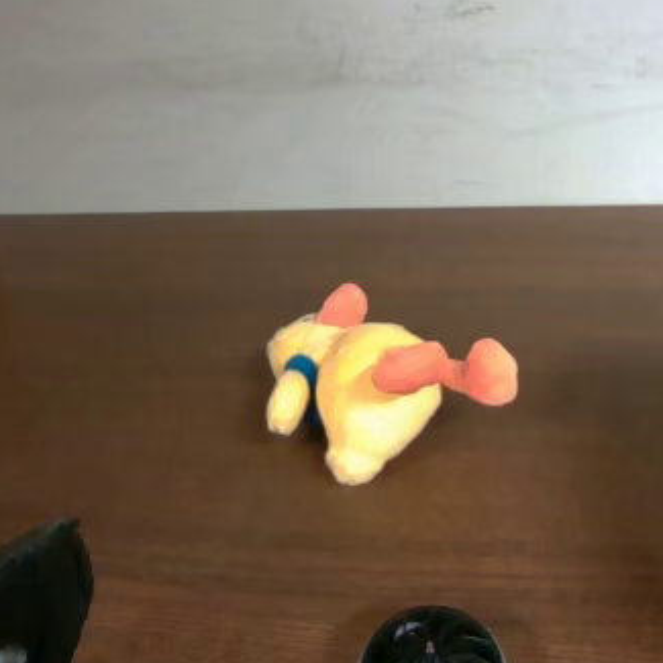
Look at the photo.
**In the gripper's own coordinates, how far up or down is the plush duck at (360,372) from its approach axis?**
Move the gripper 9.1 centimeters down.

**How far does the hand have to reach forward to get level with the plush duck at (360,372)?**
20.4 centimeters in the pointing direction.

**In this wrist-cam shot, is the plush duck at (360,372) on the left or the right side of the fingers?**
Left, as far as I can tell.

